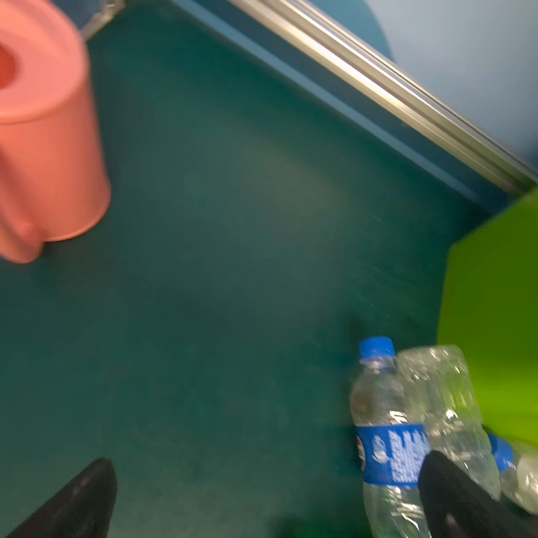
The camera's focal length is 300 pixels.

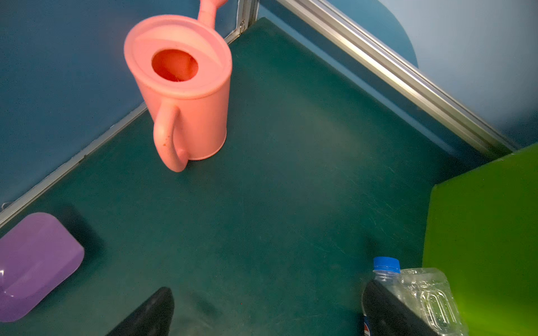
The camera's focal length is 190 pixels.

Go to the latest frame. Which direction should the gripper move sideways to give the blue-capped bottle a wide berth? Left.
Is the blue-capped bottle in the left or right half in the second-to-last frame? Right.
